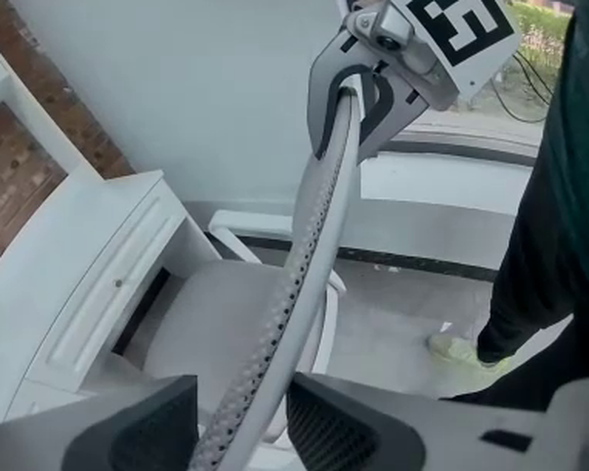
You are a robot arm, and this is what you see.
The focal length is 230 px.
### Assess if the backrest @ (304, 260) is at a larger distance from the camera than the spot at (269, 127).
no

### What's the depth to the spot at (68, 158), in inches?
The spot at (68, 158) sits about 22.9 inches away.

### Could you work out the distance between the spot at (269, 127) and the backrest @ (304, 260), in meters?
My estimate is 0.692 meters.

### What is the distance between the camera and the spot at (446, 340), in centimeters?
Depth: 82.3 centimeters.

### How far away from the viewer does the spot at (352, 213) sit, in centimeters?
Around 90.3 centimeters.

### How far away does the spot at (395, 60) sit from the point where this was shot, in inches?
Maybe 6.3 inches.

